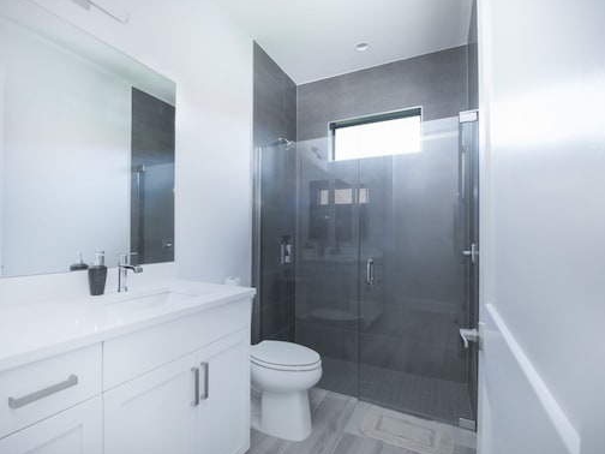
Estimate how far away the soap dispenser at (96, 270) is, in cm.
132.2
